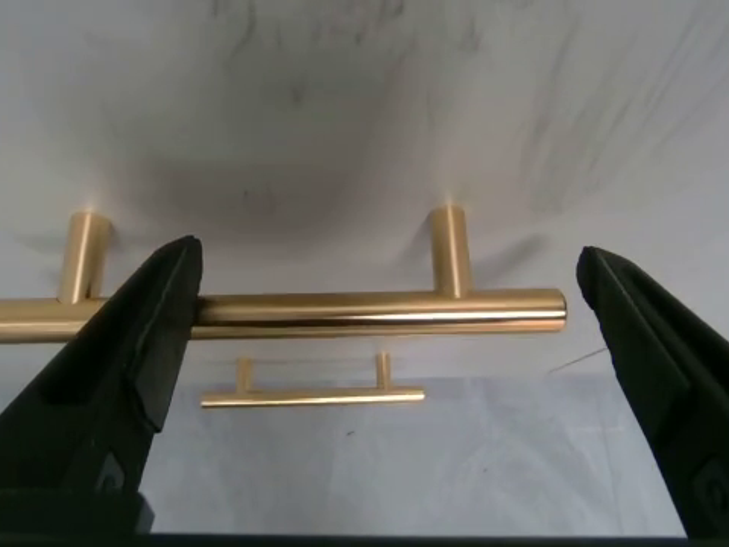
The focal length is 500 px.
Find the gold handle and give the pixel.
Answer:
(330, 316)

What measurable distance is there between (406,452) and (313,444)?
0.096m

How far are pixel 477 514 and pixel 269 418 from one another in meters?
0.232

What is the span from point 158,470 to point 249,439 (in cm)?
9.3

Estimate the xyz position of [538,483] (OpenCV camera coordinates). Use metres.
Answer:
(0.179, 0.217, 0.514)

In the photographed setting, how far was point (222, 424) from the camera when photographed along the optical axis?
0.513 m

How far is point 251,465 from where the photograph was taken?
501 millimetres

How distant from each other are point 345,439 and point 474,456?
13.5 cm

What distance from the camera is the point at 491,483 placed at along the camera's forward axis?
1.674 feet

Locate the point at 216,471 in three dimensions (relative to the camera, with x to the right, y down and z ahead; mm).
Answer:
(-149, 199, 497)

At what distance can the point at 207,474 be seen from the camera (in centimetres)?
49.5

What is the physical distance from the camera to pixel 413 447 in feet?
1.698

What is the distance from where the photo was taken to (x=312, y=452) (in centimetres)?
51.0

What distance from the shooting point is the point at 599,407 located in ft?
1.779

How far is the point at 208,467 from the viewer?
498 millimetres
